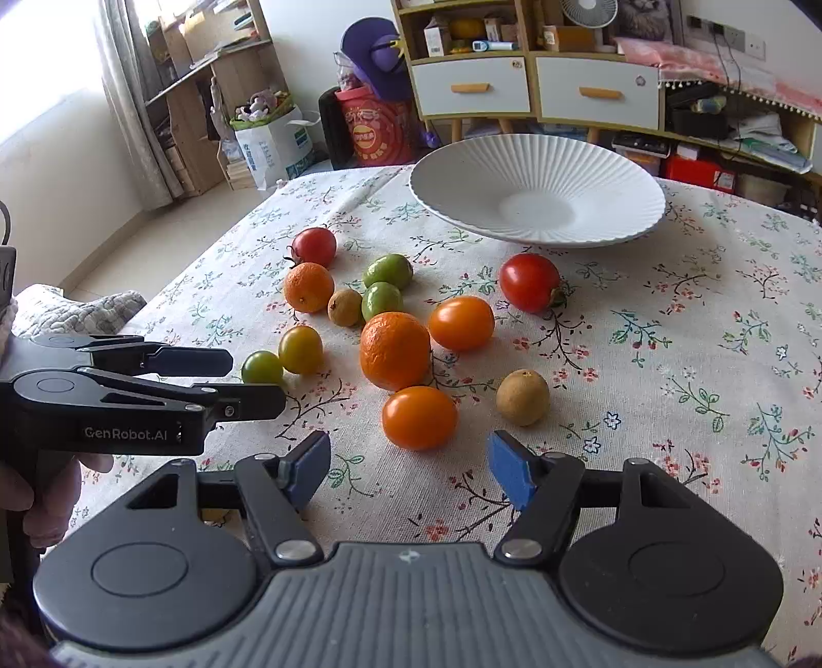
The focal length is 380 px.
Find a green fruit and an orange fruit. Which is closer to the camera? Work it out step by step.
Green fruit: at (395, 270), depth ≈ 25.7 cm
Orange fruit: at (395, 344), depth ≈ 18.7 cm
Compare the depths: 18.7 < 25.7
Answer: orange fruit
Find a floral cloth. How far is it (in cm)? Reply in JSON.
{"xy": [680, 353], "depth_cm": 17.9}
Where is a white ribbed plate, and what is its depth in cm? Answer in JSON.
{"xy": [523, 188], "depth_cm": 31.5}
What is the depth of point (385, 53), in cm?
98.2
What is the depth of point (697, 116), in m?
0.661
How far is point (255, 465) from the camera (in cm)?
8.7
